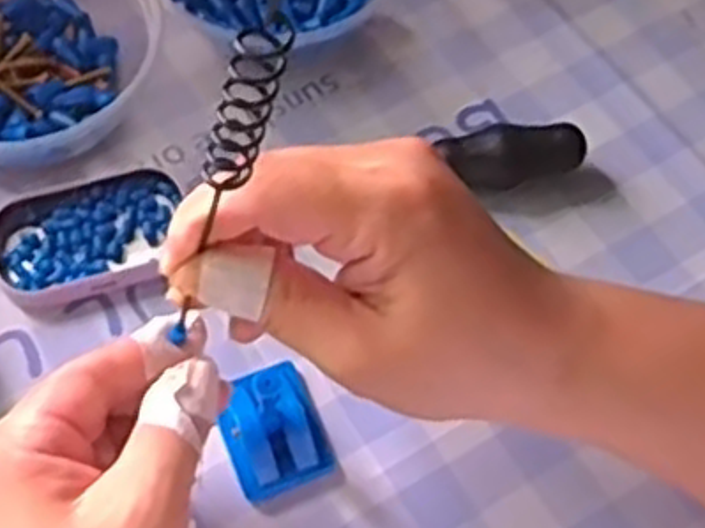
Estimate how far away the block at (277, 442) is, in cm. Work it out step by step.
Edges: (248, 373), (294, 489)
True size ≈ 4.5 cm
Size in the image = √((294 - 248)² + (489 - 373)²) = 125 px
Focal length ≈ 1070 px
Depth = focal length × true size / size in the image = 1070 × 4.5 / 125 = 38.5 cm
